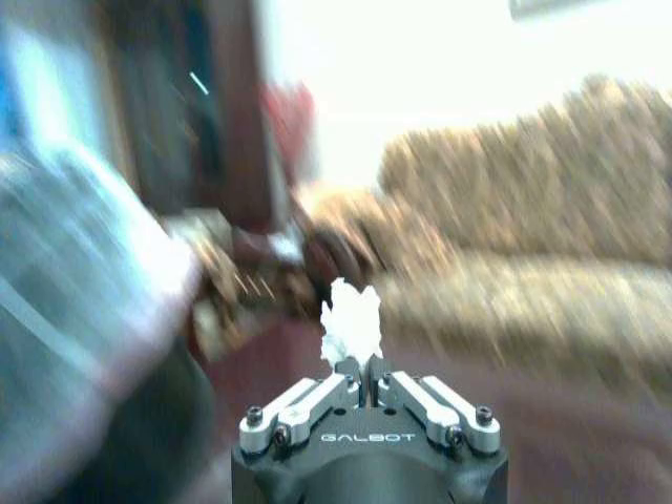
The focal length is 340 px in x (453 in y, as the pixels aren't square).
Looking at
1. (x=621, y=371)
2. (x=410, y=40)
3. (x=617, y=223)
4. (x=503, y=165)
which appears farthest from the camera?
(x=410, y=40)

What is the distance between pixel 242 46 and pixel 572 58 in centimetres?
188.3

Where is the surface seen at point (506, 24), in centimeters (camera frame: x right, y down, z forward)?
(69.7, -72.9, 141.8)

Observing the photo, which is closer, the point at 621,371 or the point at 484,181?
the point at 621,371

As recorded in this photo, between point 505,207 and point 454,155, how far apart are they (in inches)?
10.33

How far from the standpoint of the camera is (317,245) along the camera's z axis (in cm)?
124.5

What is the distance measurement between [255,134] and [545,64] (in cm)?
176.8

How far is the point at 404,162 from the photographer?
1556 millimetres

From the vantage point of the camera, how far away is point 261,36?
2279 mm

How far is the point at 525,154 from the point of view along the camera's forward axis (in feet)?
4.140

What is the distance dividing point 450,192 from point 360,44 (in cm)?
83.9

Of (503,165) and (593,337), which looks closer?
(593,337)

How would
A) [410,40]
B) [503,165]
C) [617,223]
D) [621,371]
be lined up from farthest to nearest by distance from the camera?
[410,40] > [503,165] > [617,223] > [621,371]

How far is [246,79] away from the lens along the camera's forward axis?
2315 mm

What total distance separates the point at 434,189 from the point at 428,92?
16.54 inches

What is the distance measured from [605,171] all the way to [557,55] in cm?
45.5

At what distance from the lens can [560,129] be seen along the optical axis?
1.188 meters

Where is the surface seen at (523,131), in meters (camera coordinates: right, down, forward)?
(0.687, -0.353, 1.272)

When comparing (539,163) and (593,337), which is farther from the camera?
(539,163)

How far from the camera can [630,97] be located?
3.552ft

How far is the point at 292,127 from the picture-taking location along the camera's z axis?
2088mm

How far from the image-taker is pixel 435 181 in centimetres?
146.6

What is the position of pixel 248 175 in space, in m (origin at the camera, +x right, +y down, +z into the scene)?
(-0.663, -0.443, 2.473)
